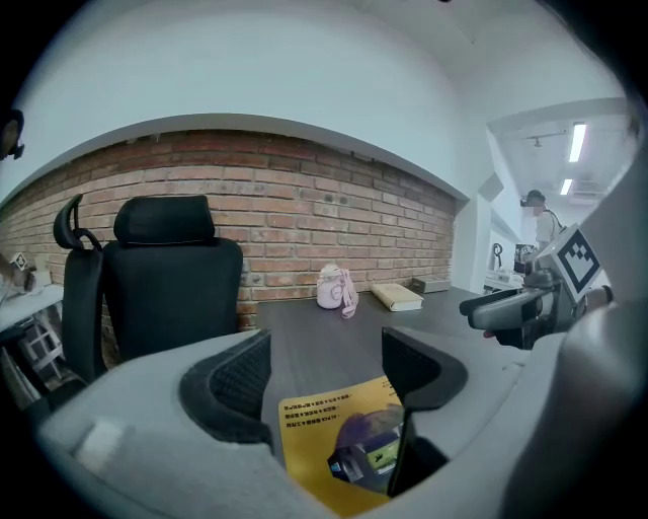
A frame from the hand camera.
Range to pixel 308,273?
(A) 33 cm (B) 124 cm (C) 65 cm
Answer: (C)
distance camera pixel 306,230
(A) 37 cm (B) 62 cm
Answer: (B)
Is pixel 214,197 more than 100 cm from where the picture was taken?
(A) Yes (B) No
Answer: (B)
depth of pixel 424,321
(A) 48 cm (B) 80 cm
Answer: (A)
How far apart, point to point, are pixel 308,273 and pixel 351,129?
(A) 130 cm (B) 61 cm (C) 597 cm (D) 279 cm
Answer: (B)
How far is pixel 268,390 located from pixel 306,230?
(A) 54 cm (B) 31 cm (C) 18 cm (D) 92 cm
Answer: (A)
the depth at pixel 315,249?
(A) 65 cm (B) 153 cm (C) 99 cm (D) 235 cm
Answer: (A)
